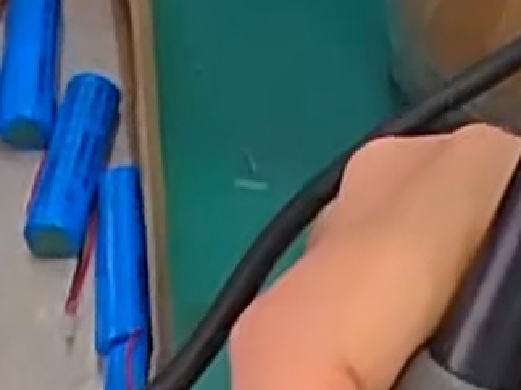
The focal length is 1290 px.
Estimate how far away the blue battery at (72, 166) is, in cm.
32.3
